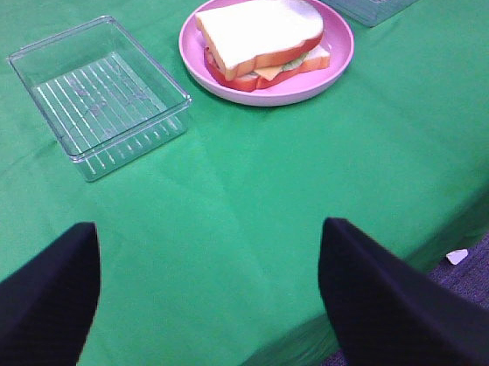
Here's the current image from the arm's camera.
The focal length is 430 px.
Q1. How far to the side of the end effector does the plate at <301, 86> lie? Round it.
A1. 11 centimeters right or so.

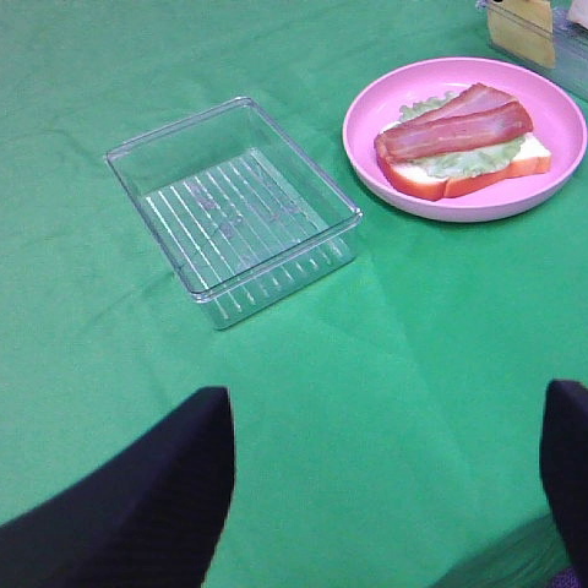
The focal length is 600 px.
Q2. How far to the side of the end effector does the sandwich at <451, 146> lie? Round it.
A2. 6 centimeters right or so.

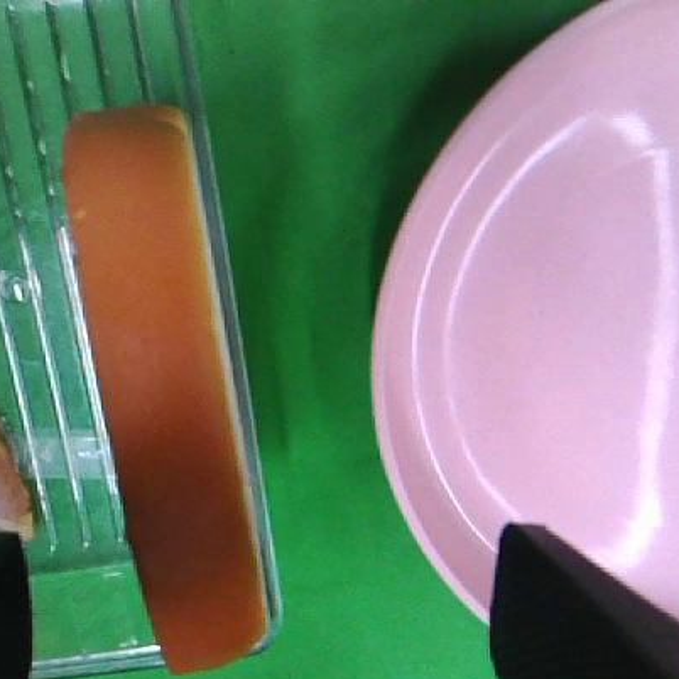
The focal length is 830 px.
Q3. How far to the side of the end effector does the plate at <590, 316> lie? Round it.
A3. 10 centimeters right or so.

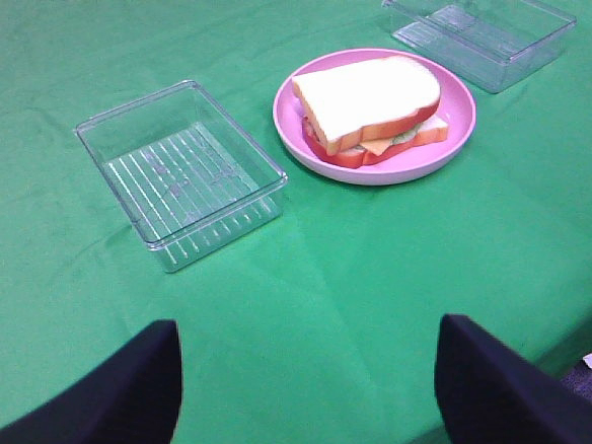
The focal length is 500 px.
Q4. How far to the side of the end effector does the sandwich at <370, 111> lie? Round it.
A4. 7 centimeters right or so.

